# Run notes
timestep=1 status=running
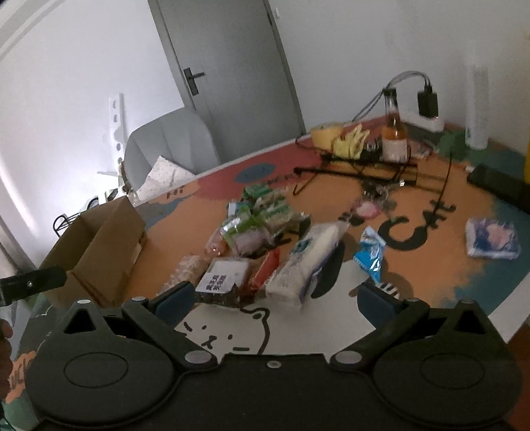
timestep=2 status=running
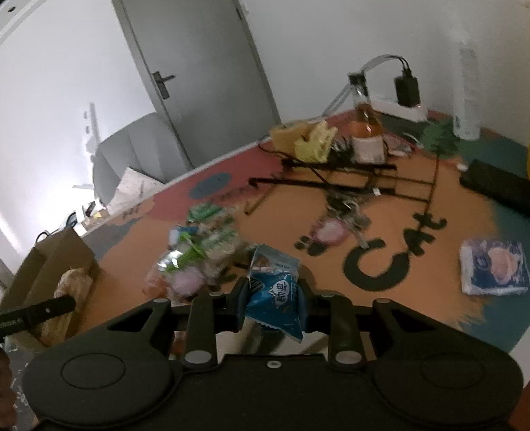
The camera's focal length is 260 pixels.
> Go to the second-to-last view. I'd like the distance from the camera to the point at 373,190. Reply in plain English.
37.3 centimetres or so.
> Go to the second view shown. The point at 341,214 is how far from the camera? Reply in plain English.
The camera is 30.2 centimetres from the point at 341,214.
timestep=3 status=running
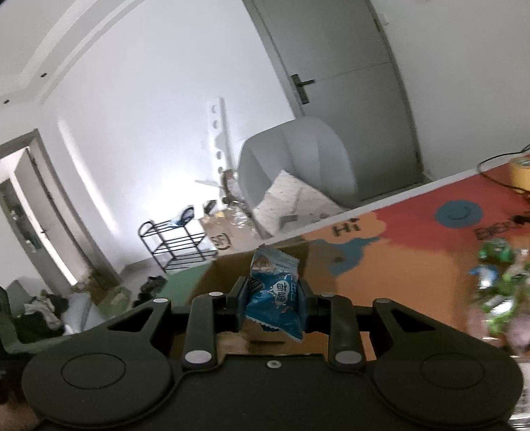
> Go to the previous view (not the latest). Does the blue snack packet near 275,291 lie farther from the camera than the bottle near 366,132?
Nope.
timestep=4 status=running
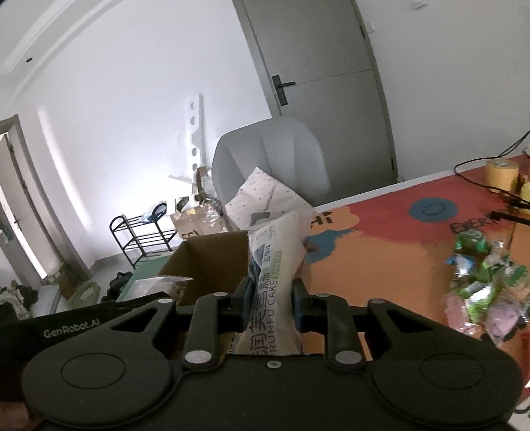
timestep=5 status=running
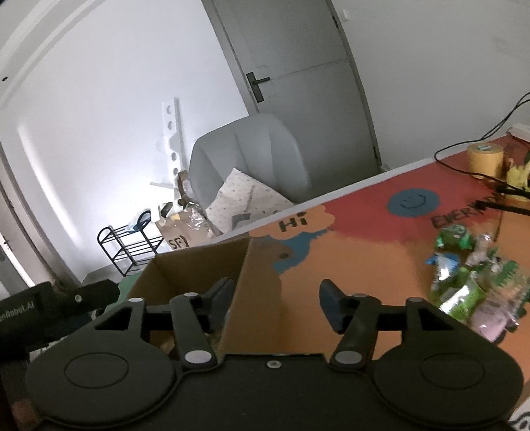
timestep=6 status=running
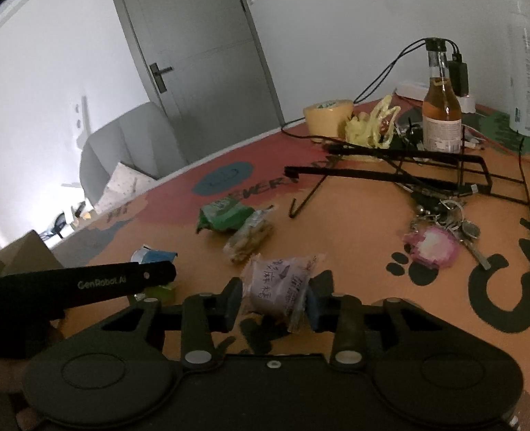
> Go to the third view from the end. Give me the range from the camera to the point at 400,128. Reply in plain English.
The depth is 157.2 centimetres.
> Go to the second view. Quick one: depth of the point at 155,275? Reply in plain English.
Somewhere near 29.8 centimetres.
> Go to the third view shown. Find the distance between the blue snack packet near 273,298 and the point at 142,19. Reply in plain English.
About 240.7 centimetres apart.
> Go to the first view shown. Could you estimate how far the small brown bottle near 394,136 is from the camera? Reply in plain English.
40.3 centimetres, roughly.
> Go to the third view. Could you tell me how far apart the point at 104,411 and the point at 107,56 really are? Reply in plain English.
Roughly 257.8 centimetres.
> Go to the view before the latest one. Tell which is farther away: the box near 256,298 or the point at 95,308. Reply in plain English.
The box near 256,298 is the more distant one.
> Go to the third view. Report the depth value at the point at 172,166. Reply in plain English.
Approximately 204.5 centimetres.
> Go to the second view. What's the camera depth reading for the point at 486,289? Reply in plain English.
Depth: 15.0 centimetres.
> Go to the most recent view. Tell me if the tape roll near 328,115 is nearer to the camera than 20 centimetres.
Nope.
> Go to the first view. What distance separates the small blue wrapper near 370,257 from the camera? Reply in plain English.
It's 25.0 centimetres away.
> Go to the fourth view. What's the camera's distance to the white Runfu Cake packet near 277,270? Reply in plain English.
Approximately 12.5 centimetres.
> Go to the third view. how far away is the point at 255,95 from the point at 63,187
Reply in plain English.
Somewhere around 222.0 centimetres.
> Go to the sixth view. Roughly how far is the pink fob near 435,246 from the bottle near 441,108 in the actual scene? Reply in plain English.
Roughly 17.0 centimetres in a straight line.
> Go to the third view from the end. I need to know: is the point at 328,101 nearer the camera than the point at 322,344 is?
Nope.
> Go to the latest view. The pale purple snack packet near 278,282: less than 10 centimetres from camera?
Nope.
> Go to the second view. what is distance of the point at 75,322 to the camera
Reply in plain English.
The point at 75,322 sits about 29.2 centimetres away.
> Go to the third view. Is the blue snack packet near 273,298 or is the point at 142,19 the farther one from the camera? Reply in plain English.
The point at 142,19 is more distant.
